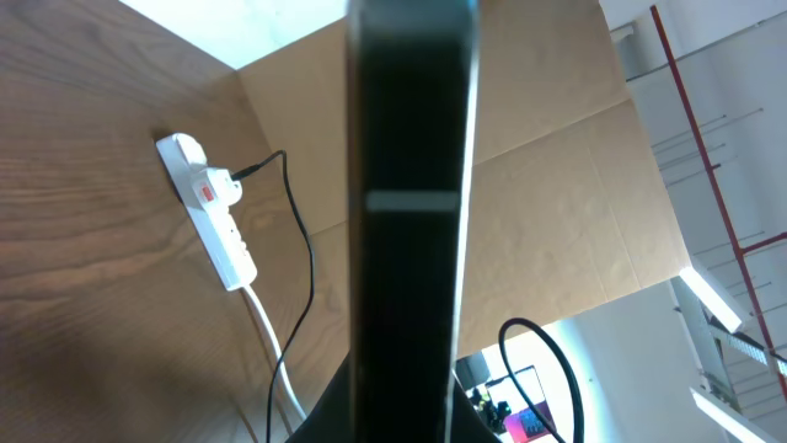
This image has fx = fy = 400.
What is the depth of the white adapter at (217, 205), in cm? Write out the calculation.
Real size ≈ 20.3 cm
Edge pixels: (181, 133), (254, 279)
Size in pixels = √((254 - 181)² + (279 - 133)²) = 163 px
Distance from the camera = focal length · real size / size in pixels = 400 · 20.3 / 163 = 49.8 cm
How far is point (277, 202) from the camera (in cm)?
80.8
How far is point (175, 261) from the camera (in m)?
0.430
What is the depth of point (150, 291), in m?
0.376
